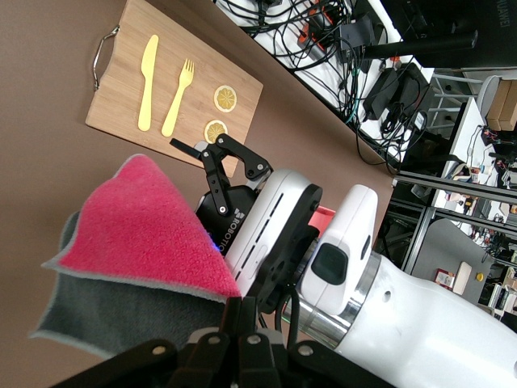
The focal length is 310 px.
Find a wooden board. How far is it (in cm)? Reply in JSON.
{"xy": [115, 104], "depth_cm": 56.4}
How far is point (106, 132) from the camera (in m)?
0.568
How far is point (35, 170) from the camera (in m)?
0.511
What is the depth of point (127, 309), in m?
0.185
